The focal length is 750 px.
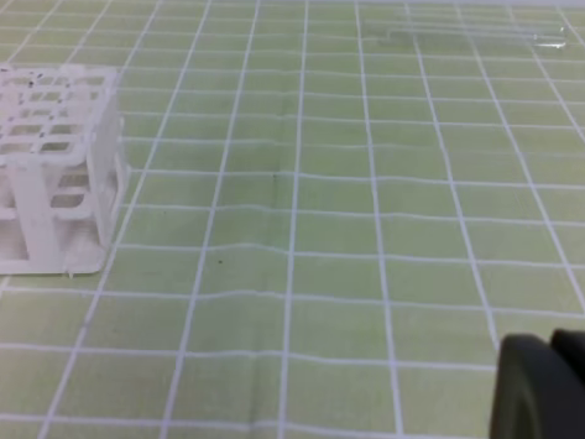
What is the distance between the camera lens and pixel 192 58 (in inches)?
23.81

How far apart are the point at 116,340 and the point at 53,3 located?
0.488 m

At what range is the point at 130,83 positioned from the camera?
563 millimetres

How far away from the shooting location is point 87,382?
307 mm

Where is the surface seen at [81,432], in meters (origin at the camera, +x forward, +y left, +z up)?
(0.285, 0.081, -0.082)

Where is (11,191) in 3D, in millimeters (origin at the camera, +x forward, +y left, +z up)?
(335, 126, 13)

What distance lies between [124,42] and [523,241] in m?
0.385

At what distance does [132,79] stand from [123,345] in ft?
0.971

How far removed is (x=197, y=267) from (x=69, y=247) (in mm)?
64

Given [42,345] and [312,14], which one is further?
[312,14]

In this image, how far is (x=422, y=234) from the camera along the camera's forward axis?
1.326ft

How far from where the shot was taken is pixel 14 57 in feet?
1.966

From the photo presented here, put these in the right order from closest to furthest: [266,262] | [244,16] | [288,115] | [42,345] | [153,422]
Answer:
[153,422], [42,345], [266,262], [288,115], [244,16]

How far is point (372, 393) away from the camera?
307mm

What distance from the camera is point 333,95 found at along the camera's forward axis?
1.811 feet

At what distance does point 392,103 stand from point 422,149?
0.230ft

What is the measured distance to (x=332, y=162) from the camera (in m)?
0.469

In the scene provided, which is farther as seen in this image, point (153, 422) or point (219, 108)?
point (219, 108)

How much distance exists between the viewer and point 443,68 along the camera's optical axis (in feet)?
1.954

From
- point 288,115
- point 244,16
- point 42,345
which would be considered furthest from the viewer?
point 244,16

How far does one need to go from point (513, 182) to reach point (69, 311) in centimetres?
26.5

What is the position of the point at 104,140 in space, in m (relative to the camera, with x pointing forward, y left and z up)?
(0.369, 0.093, 0.039)

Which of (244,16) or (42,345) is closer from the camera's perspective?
(42,345)
